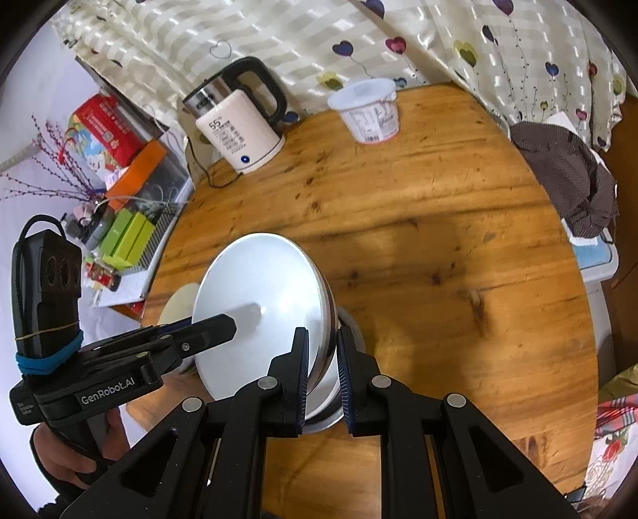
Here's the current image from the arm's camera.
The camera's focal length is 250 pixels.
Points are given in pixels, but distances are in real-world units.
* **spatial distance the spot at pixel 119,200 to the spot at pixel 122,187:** 49 mm
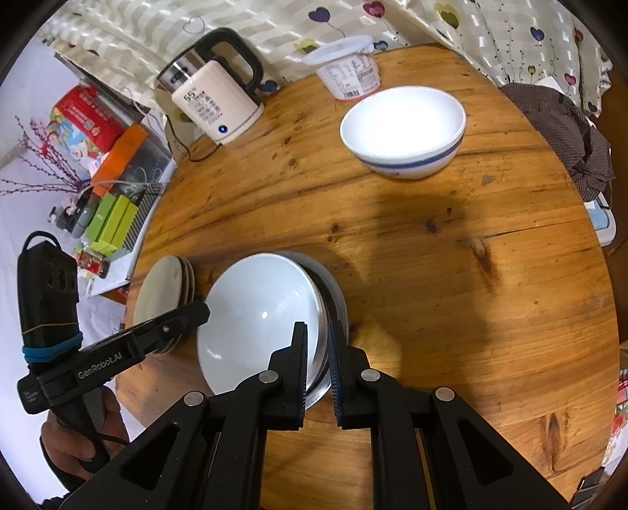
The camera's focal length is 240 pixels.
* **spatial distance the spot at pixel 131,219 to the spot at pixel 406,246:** 733 mm
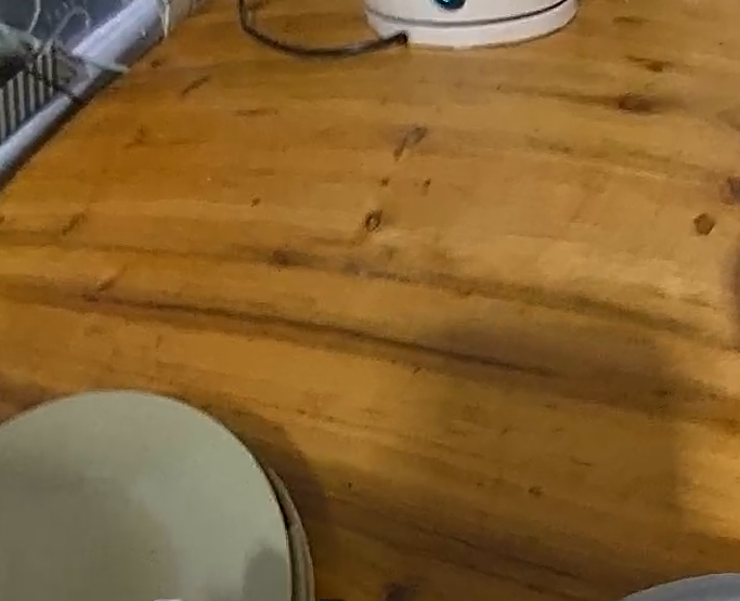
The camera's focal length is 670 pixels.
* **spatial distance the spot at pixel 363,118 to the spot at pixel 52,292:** 186 mm
